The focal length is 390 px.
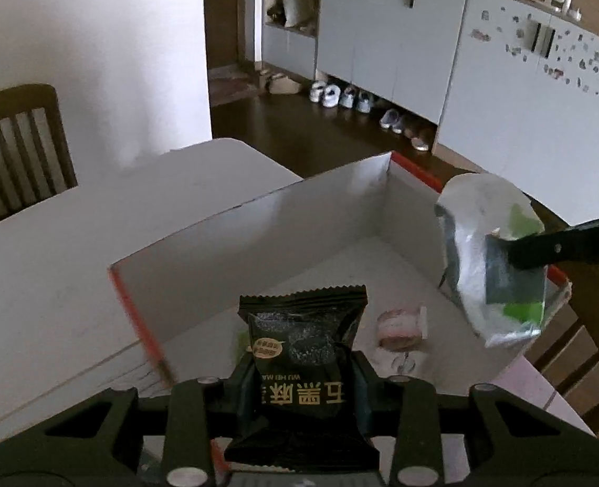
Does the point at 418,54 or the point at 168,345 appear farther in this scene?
the point at 418,54

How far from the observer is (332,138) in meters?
2.212

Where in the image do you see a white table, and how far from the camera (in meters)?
(19, 259), 0.398 meters

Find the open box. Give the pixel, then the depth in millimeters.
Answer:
(255, 228), 327 millimeters

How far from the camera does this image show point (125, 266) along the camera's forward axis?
0.858ft

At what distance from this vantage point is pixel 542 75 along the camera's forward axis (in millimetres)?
1387

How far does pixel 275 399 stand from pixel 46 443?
83 mm

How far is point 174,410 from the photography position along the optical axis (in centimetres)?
8.4

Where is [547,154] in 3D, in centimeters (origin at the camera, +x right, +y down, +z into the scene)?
(115.5, -43.3, 154.4)

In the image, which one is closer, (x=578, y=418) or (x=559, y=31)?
(x=578, y=418)

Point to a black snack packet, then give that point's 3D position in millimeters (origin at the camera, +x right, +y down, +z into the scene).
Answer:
(302, 343), at (1, 37, 142)

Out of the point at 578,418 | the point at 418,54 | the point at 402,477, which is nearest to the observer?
the point at 402,477

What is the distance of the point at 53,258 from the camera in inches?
15.85

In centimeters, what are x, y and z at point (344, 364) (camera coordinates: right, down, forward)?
(1.6, 4.3, 13.4)

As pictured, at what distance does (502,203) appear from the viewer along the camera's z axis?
0.224 metres

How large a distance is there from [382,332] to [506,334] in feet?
0.411

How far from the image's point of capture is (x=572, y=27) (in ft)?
3.818

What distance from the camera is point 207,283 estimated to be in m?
0.328

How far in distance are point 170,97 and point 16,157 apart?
542 mm

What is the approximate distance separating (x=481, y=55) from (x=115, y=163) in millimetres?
1659
